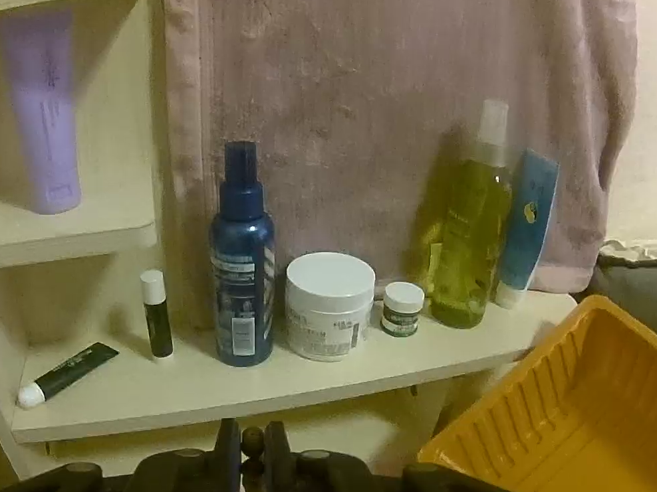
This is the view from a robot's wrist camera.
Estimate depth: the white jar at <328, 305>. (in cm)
That's 32.6 cm.
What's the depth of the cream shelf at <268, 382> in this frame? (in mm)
That's 335 mm.
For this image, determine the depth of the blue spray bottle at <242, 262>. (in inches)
Close to 11.9 in.
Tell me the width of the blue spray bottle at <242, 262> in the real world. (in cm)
Looks like 3.9 cm.
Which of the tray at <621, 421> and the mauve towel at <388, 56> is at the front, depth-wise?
The mauve towel is in front.
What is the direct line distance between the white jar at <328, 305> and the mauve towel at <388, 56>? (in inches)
Straight line: 6.8 in.
